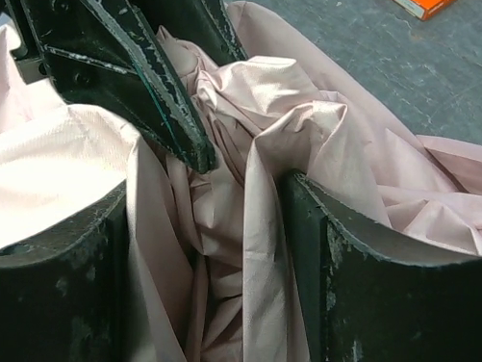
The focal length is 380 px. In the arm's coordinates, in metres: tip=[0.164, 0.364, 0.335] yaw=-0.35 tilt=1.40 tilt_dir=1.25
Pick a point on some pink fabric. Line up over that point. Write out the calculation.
Pink fabric: at (235, 142)
Going straight down, the gripper lands at: (217, 177)
Error right in the picture ≈ 0.011 m
Error up in the picture ≈ -0.002 m
Picture right, in the arm's axes = (cos(yaw), sin(yaw)) = (cos(-0.35), sin(-0.35)) = (0.939, -0.343)
Picture up, in the arm's axes = (-sin(yaw), cos(yaw)) = (0.343, 0.939)
Move = error right * picture right + error up * picture up = 0.011 * (0.939, -0.343) + (-0.002) * (0.343, 0.939) = (0.010, -0.006) m
New position = tip + move = (0.164, 0.364) + (0.010, -0.006) = (0.174, 0.358) m
Length of the move = sqrt(0.010^2 + (-0.006)^2) = 0.012 m
Already lined up (within 0.02 m)? 0.012 < 0.02, so yes
